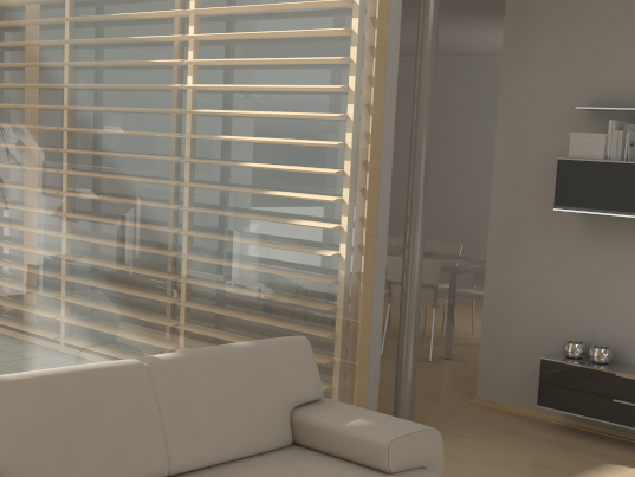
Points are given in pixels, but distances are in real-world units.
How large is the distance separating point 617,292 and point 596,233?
384 millimetres

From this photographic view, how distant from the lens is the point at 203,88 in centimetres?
496

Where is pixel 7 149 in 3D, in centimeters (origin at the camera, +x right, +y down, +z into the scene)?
(-123, -35, 426)

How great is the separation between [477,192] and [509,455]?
6016 millimetres

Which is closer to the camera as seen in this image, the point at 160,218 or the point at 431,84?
the point at 160,218

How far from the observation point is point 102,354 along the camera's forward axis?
4680mm

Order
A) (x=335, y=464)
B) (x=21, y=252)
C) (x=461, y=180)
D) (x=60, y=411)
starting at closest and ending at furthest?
(x=60, y=411) → (x=335, y=464) → (x=21, y=252) → (x=461, y=180)

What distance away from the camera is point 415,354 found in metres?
6.26

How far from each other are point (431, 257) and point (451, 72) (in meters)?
3.40

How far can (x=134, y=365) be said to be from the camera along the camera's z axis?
3821mm

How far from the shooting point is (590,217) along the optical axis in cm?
637

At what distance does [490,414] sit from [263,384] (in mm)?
2858

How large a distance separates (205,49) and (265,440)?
1.89 m

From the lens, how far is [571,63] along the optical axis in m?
6.44

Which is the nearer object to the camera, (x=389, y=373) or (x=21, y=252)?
(x=21, y=252)

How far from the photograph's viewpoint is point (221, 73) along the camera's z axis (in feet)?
16.5

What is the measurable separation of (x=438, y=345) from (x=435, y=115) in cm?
368

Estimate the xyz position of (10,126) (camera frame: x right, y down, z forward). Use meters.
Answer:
(-1.22, -0.44, 4.26)

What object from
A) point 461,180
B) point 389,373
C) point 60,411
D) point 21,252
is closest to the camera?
point 60,411

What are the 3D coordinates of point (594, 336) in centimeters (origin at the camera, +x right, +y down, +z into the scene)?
(170, 60, 637)

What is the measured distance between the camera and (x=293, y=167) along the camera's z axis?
5.44 m

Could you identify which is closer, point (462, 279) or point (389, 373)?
point (389, 373)

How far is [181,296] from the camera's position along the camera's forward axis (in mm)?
4982
